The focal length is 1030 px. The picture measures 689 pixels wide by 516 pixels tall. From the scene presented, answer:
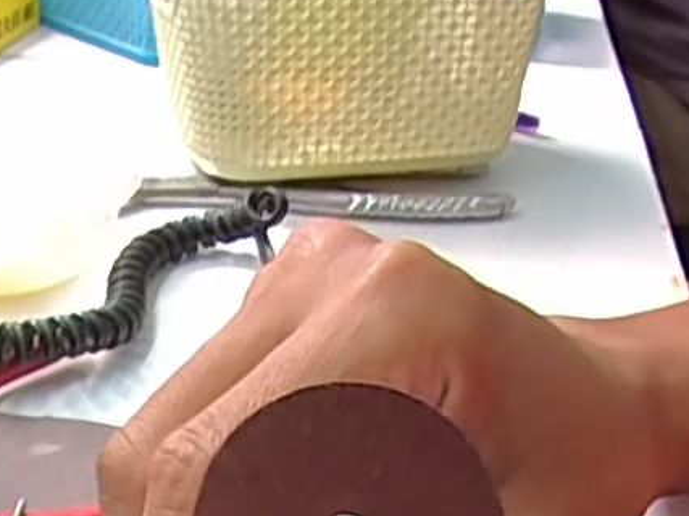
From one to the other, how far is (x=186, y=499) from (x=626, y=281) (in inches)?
13.03

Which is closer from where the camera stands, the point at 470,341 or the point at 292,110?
the point at 470,341

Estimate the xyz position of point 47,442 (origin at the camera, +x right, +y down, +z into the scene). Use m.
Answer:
(-0.089, 0.055, 0.301)

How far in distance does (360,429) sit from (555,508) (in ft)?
0.262

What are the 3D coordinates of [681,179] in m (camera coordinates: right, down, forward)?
(0.381, -0.086, 1.213)

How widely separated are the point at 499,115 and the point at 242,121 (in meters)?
0.117

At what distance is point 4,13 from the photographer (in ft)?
1.981

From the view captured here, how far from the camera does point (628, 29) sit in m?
1.200

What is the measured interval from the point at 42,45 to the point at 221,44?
8.60 inches

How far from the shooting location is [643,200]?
1.617ft

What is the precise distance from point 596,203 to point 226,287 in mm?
189

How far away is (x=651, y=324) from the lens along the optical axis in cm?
26.2

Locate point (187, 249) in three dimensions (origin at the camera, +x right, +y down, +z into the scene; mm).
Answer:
(-62, -3, 406)

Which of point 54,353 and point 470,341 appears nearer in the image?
point 470,341

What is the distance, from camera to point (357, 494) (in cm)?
10.7

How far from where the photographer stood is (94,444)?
11.88 inches

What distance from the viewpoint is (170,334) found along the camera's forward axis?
0.362 m

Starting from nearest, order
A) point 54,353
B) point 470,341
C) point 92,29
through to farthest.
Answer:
1. point 470,341
2. point 54,353
3. point 92,29

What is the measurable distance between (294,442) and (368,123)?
34.6cm

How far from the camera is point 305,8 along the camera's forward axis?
41.5cm

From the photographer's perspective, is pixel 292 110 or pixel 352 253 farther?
pixel 292 110

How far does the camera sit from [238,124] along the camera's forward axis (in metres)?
0.429

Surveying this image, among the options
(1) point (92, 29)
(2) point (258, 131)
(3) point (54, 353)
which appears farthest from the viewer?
(1) point (92, 29)
